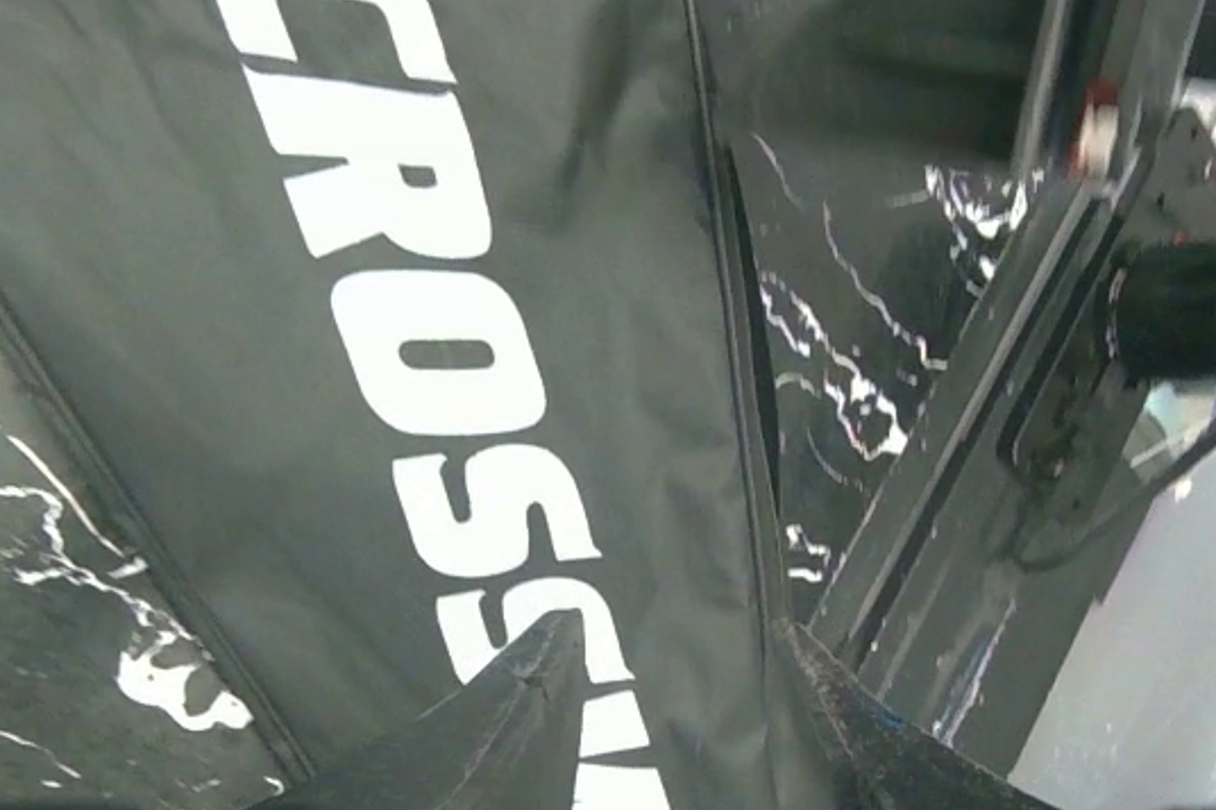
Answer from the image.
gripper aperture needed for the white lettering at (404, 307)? 0.052 metres
